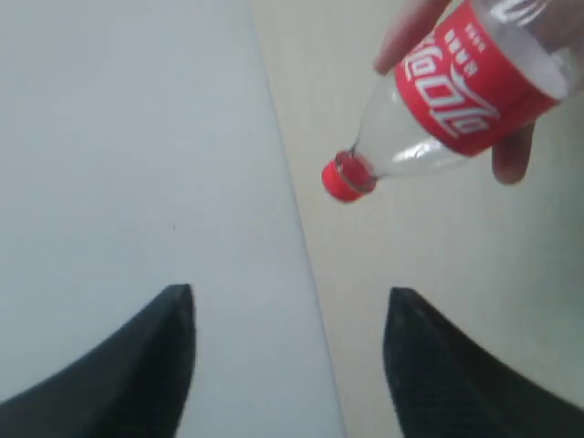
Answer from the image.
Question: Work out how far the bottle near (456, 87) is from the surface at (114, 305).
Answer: about 16.0 inches

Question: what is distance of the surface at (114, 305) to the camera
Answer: about 17.9 inches

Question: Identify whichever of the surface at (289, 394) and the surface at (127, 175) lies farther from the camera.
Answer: the surface at (289, 394)

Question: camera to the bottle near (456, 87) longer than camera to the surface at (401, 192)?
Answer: no

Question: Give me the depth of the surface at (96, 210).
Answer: about 17.8 inches

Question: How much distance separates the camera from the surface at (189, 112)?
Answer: about 20.4 inches

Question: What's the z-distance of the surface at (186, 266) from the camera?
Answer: about 19.7 inches

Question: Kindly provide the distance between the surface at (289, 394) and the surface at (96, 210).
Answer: about 12.7 inches

